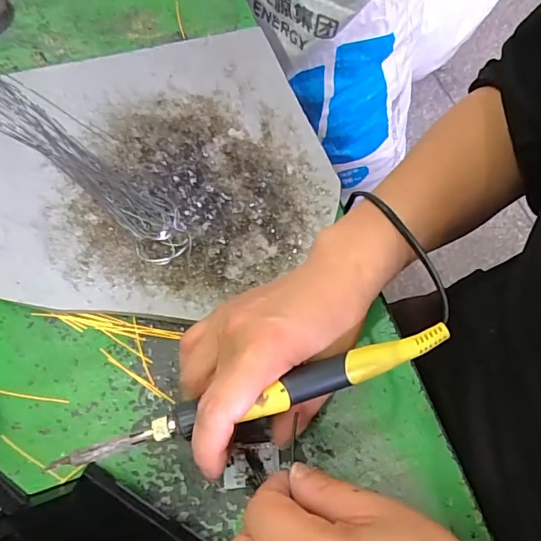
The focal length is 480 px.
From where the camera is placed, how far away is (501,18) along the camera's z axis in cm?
151.2

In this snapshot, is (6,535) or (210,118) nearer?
(6,535)

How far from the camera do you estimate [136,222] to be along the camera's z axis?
1.140ft

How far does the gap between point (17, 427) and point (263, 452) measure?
14.7 centimetres

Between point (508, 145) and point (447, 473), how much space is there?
0.209 metres

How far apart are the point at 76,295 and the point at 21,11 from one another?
0.317m

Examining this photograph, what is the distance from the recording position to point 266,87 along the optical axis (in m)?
0.406

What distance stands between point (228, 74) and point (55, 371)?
0.890ft

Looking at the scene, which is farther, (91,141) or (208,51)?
(208,51)

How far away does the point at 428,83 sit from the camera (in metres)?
1.441

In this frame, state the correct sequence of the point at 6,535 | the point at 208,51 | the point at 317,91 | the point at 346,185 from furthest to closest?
the point at 346,185 → the point at 317,91 → the point at 208,51 → the point at 6,535

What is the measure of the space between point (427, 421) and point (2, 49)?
0.470 metres

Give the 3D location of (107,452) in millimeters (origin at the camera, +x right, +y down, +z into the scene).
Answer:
(-81, 92, 243)

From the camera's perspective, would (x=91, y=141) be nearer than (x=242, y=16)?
Yes

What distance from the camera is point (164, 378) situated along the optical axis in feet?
1.004

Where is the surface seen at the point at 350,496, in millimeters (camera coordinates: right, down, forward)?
(37, 103, 212)

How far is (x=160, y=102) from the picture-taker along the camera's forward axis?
40.4cm

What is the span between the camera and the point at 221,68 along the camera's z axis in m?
0.419

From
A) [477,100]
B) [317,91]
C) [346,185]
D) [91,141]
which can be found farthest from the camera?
[346,185]

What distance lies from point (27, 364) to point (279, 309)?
0.174m

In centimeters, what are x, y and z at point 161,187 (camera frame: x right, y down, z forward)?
(-7.8, -6.0, 35.9)

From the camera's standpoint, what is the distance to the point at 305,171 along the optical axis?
0.367m

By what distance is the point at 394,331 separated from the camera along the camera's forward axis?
12.43 inches
